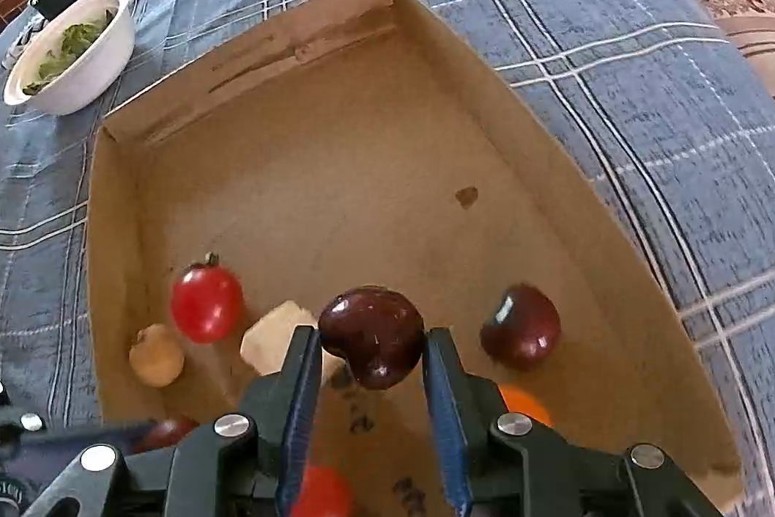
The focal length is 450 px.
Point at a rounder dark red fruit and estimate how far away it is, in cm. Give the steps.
Location: (371, 326)
Edge pixels: (340, 295), (411, 370)
Apparent size = sqrt((411 - 340)^2 + (370 - 295)^2) = 103 px
True size ≈ 2.9 cm
Distance = focal length * true size / apparent size = 450 * 2.9 / 103 = 12.7 cm
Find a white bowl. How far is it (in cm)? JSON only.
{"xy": [106, 58], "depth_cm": 30.2}
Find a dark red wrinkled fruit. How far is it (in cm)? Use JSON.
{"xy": [521, 333], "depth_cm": 14.6}
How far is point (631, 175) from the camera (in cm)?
18.3
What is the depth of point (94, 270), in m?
0.19
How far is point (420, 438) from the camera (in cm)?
15.6
